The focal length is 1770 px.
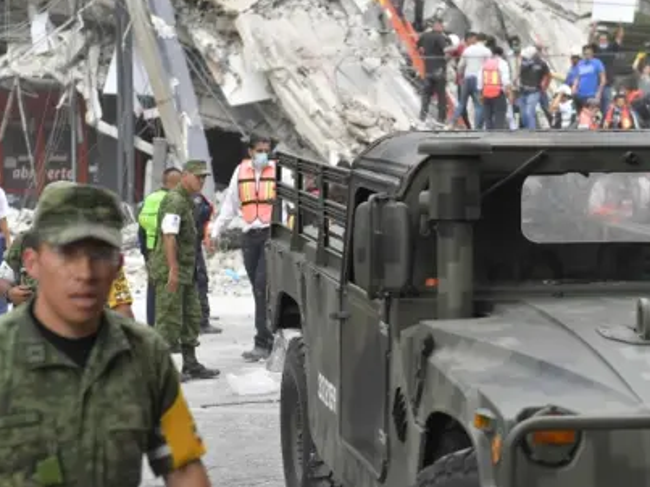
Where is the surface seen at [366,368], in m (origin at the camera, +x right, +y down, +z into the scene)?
(0.16, 0.47, 6.70)

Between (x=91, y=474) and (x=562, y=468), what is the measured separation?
1730 mm

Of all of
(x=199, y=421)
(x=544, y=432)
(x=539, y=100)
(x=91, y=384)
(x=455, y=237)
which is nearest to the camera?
(x=91, y=384)

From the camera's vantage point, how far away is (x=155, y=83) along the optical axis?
2568 centimetres

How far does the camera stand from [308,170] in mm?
8389

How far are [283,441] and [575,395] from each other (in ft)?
12.8

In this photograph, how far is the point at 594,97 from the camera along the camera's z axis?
25.8m

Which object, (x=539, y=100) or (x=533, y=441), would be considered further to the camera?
(x=539, y=100)

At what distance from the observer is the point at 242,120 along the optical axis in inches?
1101

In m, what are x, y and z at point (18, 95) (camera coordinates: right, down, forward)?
(-5.08, -2.45, 29.31)

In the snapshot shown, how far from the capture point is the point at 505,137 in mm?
6567

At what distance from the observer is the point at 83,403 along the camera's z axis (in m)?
3.49

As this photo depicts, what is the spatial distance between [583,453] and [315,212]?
11.4 ft

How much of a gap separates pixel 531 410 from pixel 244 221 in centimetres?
1010

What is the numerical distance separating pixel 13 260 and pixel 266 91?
1746 cm

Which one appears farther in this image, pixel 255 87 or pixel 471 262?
pixel 255 87

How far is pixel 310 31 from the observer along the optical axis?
27658mm

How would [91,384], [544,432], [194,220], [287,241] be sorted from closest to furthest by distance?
1. [91,384]
2. [544,432]
3. [287,241]
4. [194,220]

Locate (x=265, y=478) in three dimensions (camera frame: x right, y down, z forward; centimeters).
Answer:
(-33, 128, 965)

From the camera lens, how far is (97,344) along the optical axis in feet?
11.6

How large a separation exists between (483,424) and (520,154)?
4.79 ft

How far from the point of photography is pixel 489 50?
25.4 meters

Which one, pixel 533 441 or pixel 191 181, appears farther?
pixel 191 181
